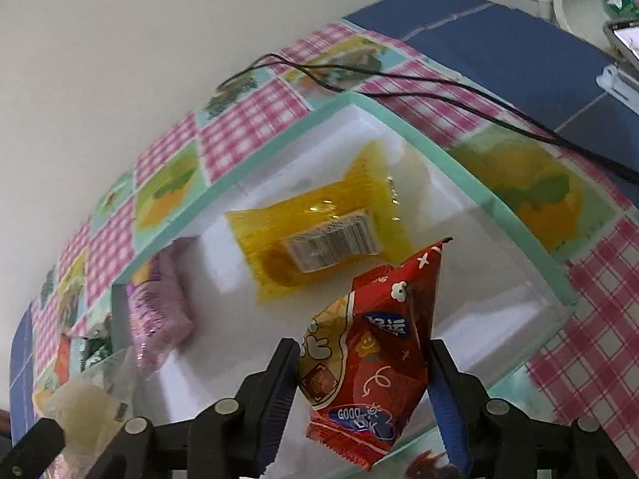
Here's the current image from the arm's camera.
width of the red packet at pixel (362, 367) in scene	4.2 centimetres
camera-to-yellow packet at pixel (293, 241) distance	16.2 centimetres
